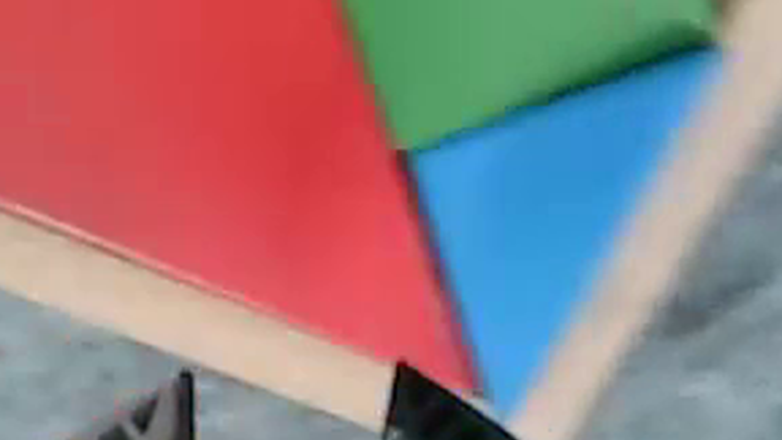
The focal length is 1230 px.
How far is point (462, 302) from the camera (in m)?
0.15
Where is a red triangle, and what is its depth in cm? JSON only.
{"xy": [142, 80], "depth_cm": 13.4}
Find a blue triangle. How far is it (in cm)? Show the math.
Location: (533, 191)
Endpoints: (449, 138), (613, 235)
Apparent span = √((613 - 449)² + (235 - 138)²) = 191 px
Real span ≈ 2.3 cm
Depth = focal length × real span / apparent span = 1230 × 2.3 / 191 = 14.8 cm
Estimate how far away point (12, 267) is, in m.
0.14
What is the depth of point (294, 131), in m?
0.14
